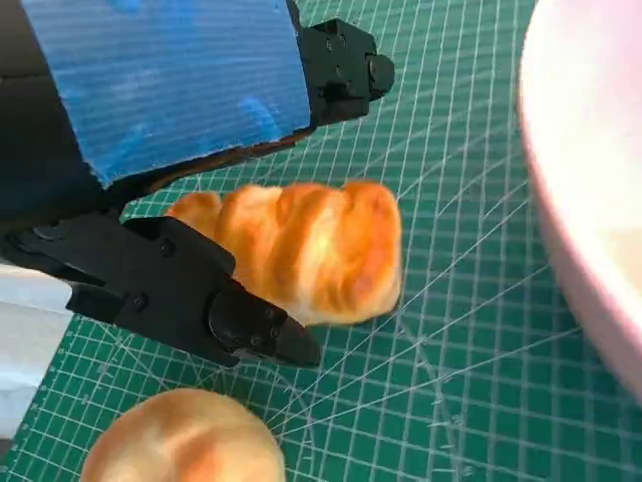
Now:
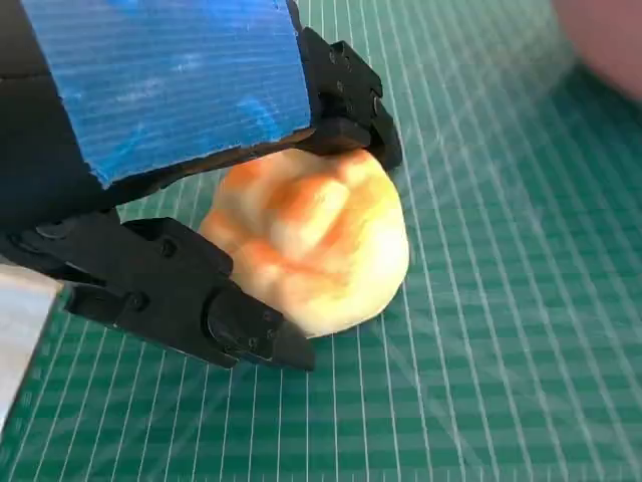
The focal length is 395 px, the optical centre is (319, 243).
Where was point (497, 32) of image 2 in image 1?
[508, 178]
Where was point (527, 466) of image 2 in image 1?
out of view
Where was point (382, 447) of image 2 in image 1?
out of view
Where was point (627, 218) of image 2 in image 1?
out of view
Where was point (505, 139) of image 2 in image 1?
[450, 351]
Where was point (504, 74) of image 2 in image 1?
[489, 250]
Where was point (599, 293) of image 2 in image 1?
out of view
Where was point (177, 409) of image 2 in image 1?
out of view
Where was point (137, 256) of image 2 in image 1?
on the gripper
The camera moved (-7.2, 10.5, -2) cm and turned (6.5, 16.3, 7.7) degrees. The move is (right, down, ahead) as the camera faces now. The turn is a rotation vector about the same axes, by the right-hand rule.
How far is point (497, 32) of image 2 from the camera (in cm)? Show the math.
Match in image 1: (508, 178)
Lens distortion: small
Without the rotation = (508, 178) rotated by (-6.5, -16.3, -7.7) degrees = (376, 212)
Disparity in y = 212 − 32 = 180 px
Pixels from centre = 212 − 243 = -31 px
Depth = (focal length × move down − pixels from centre × move ahead) ÷ disparity = (395 × 10.5 − (-31) × (-2)) ÷ 180 = (4147.5 − 62) ÷ 180 = 4085.5 ÷ 180 = 22.7 cm
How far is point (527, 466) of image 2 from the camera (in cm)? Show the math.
Match in image 1: out of view, so can't triangulate
Depth by eye ≈ 11.2 cm
